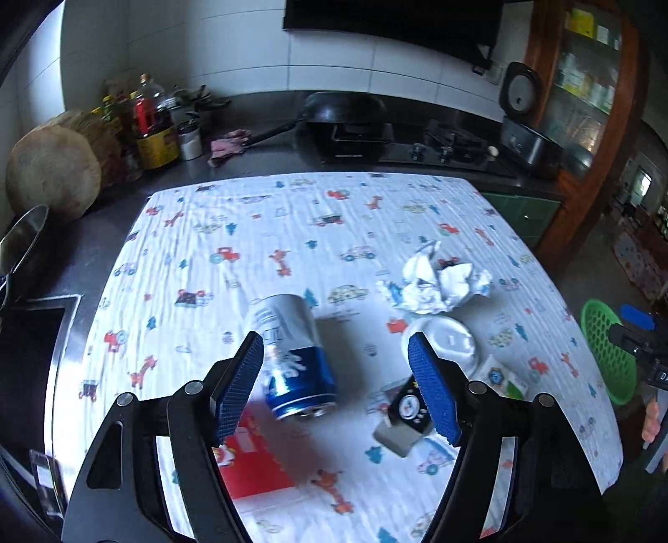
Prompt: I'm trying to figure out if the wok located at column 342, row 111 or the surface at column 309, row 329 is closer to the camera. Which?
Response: the surface at column 309, row 329

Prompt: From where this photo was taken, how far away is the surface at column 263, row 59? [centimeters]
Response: approx. 69.3 centimeters

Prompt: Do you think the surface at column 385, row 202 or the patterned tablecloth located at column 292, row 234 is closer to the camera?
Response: the patterned tablecloth located at column 292, row 234

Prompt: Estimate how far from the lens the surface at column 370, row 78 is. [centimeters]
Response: approx. 83.3 centimeters

